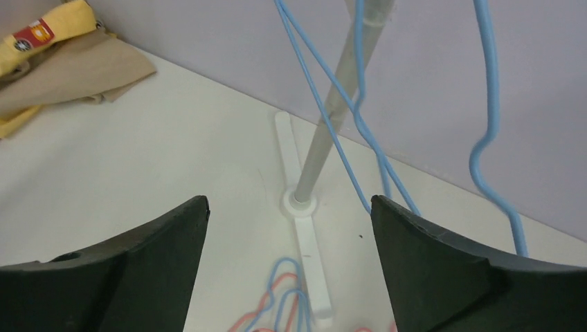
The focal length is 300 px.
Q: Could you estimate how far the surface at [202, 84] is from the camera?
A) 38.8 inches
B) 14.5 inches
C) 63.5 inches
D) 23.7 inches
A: D) 23.7 inches
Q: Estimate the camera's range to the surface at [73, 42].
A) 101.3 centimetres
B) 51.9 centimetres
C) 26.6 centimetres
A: B) 51.9 centimetres
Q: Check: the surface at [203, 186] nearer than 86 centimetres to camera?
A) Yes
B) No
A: A) Yes
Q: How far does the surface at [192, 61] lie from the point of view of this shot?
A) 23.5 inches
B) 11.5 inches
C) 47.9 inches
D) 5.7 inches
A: A) 23.5 inches
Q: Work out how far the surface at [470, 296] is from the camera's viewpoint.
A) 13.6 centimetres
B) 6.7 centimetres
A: B) 6.7 centimetres
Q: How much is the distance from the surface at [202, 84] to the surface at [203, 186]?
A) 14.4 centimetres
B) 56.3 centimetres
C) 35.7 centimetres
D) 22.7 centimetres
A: D) 22.7 centimetres
